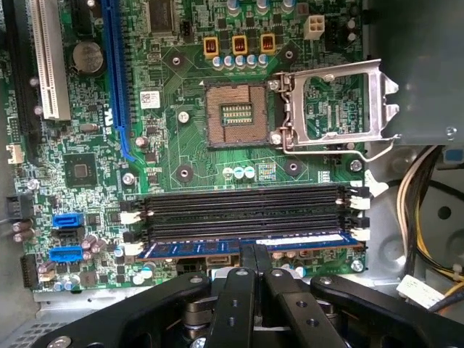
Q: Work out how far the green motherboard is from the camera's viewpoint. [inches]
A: Around 7.4 inches.
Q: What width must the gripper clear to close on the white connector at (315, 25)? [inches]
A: Maybe 0.5 inches.
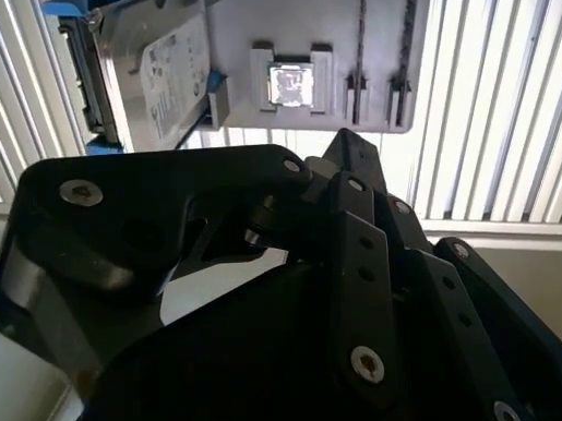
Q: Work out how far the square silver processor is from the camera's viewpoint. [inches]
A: Around 13.6 inches.
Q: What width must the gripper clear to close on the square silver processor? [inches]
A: Maybe 1.4 inches.
